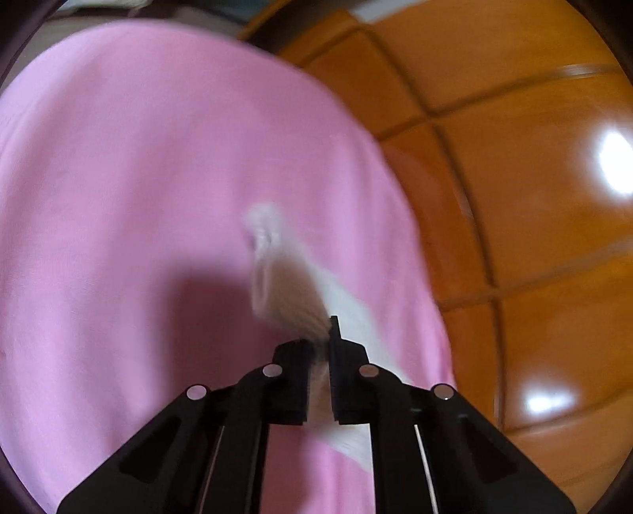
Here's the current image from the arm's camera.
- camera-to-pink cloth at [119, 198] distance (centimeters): 8.3
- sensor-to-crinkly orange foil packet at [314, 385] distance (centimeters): Not in view
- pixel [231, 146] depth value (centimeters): 14.3
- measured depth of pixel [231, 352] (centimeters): 11.3
